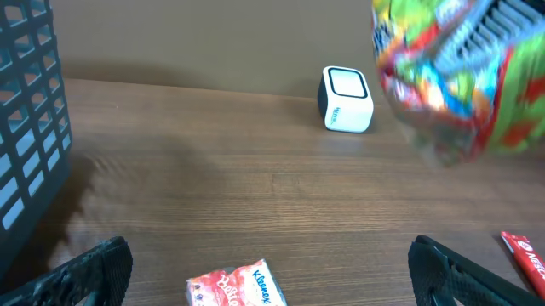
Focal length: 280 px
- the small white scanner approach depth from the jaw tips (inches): 16.7
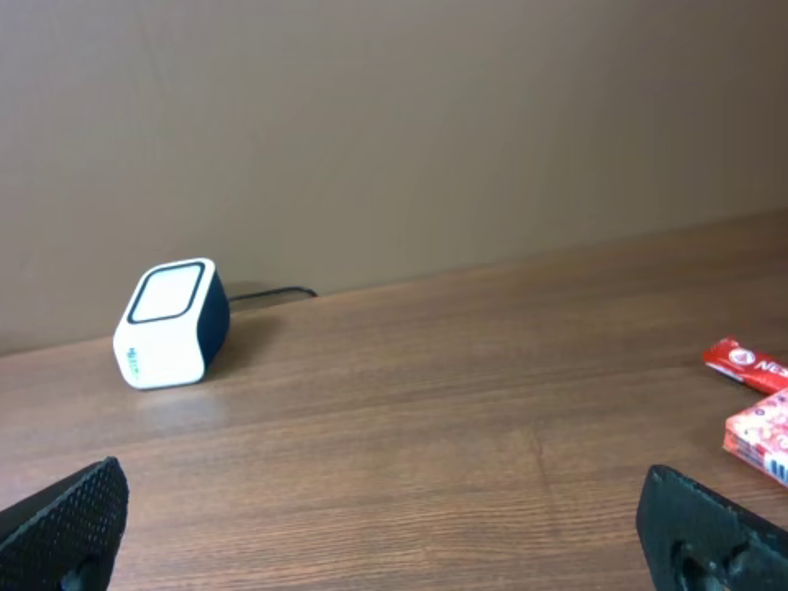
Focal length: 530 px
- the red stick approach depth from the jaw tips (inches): 8.9
